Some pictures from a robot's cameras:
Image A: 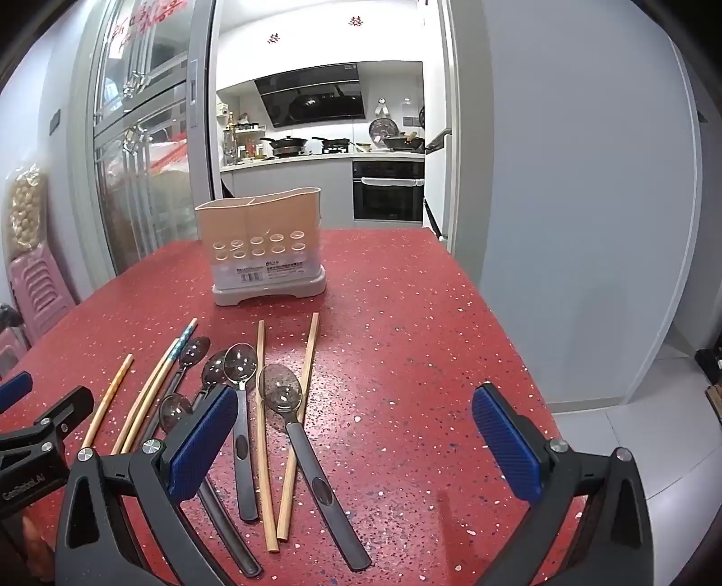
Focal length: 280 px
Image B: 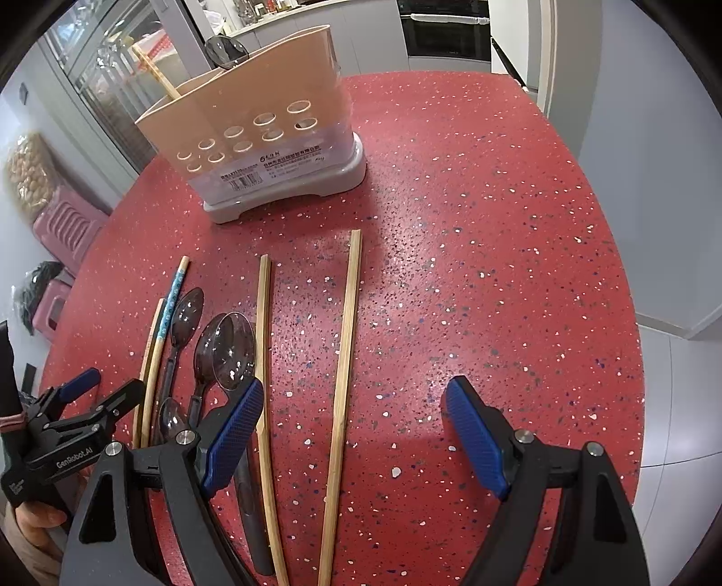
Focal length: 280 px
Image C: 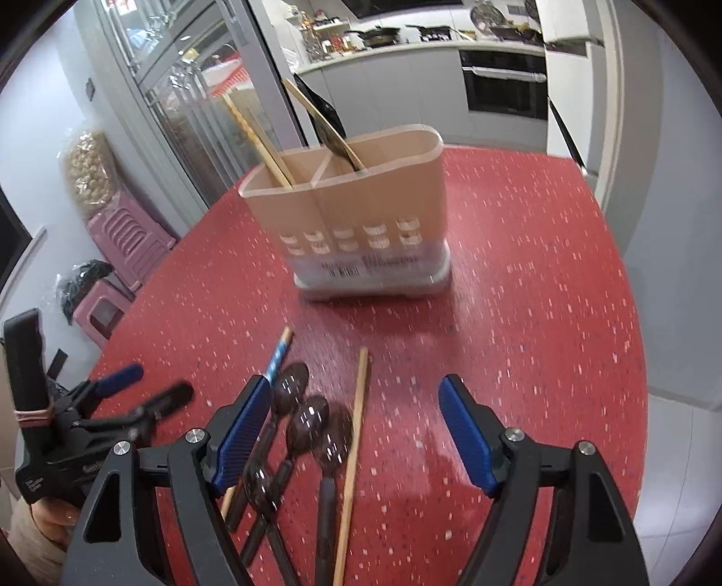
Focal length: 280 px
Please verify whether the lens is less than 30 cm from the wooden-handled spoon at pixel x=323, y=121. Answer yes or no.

yes

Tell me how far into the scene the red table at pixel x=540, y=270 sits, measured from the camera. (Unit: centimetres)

I'd say 22.7 cm.

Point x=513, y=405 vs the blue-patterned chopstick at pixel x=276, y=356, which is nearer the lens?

Pretty sure it's point x=513, y=405.

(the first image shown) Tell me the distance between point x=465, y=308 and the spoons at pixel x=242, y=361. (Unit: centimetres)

I'd say 24.2 cm.

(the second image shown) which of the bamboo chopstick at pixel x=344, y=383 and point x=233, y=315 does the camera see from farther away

Looks like point x=233, y=315.

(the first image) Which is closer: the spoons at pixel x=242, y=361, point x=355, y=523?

It looks like point x=355, y=523 is nearer.

